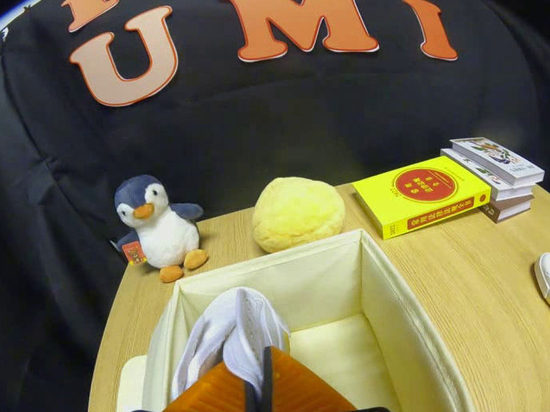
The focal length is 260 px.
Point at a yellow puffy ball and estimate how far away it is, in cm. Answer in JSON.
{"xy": [300, 206], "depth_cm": 40.4}
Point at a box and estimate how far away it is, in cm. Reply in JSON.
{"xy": [332, 285], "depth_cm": 27.8}
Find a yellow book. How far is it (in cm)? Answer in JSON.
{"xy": [421, 194], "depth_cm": 43.2}
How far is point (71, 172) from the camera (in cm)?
65.7
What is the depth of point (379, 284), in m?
0.220
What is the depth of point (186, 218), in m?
0.509
